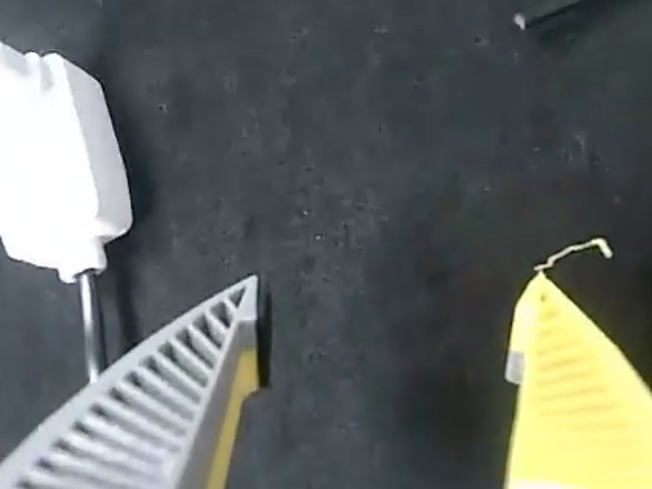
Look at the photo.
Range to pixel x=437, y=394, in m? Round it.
About 0.15m.
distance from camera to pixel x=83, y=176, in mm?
About 163mm.
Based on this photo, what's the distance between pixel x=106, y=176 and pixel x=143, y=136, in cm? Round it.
About 2cm.
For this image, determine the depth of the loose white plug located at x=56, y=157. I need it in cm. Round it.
About 16cm.
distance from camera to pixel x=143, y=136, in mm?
About 180mm.
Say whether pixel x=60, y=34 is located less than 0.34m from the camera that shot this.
Yes.
